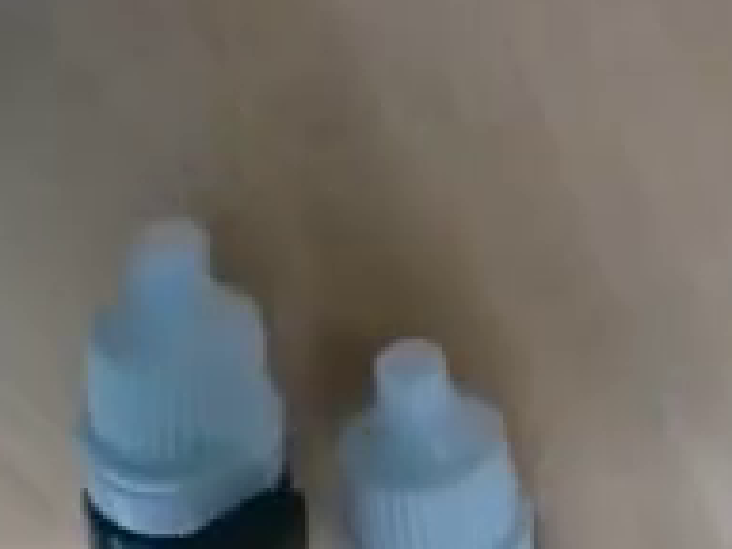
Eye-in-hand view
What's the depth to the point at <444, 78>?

4.0 in.

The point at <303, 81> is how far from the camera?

4.1 in.

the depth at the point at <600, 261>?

4.3 in.

